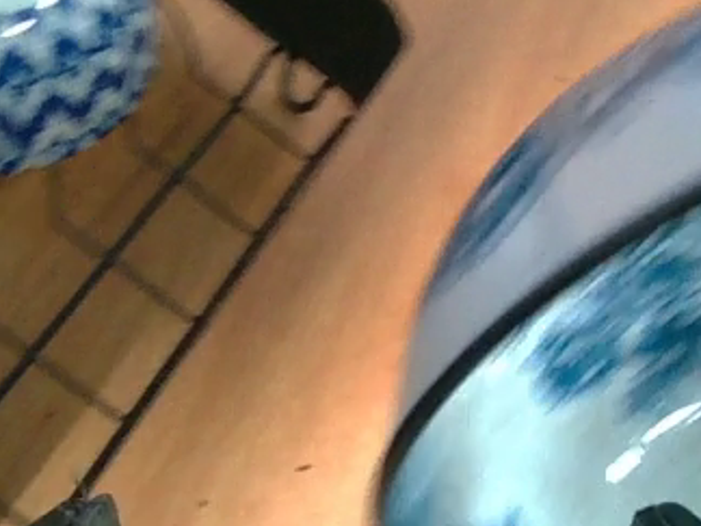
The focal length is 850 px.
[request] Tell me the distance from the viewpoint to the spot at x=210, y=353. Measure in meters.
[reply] ~0.277 m.
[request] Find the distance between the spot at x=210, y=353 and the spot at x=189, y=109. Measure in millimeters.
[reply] ~89 mm.
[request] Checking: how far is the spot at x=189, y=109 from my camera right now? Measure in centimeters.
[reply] ~30.2 cm.
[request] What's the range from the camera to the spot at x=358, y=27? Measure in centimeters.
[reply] ~27.5 cm.
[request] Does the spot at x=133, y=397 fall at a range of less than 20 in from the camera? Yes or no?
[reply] Yes.
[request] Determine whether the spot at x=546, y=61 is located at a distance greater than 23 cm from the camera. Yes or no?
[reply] Yes.
